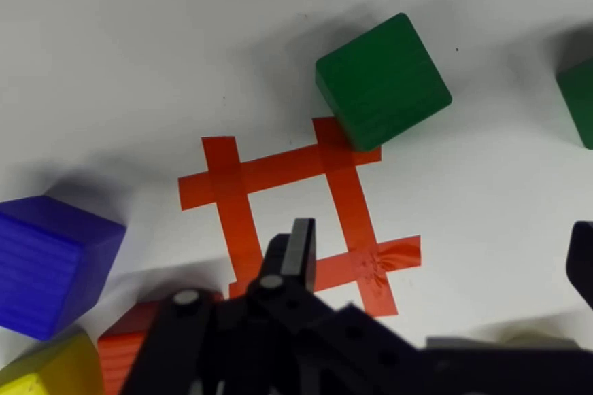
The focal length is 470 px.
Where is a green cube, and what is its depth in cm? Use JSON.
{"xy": [381, 86], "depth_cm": 21.9}
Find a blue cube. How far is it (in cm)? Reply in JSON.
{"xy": [37, 255], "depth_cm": 21.1}
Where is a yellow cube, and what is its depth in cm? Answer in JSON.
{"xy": [43, 391], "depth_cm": 21.7}
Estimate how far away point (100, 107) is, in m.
0.258
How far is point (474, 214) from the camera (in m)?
0.278
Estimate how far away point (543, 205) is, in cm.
28.2
